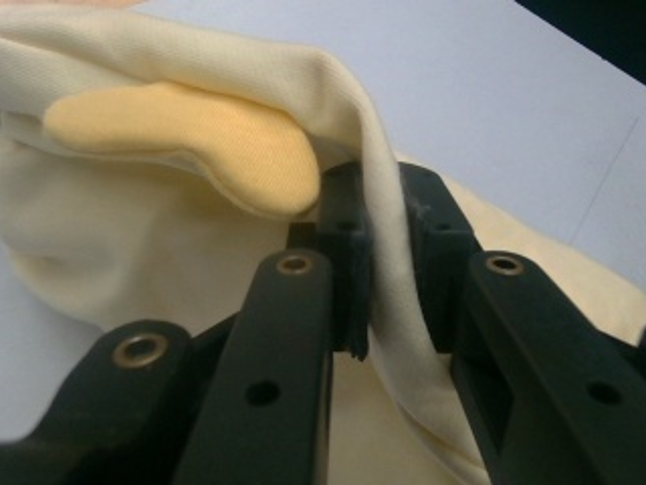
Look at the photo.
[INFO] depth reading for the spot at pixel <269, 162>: 0.105 metres
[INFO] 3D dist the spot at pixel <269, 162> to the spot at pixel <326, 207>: 0.019 metres
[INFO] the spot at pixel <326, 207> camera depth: 0.097 metres
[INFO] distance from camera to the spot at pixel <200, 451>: 0.047 metres
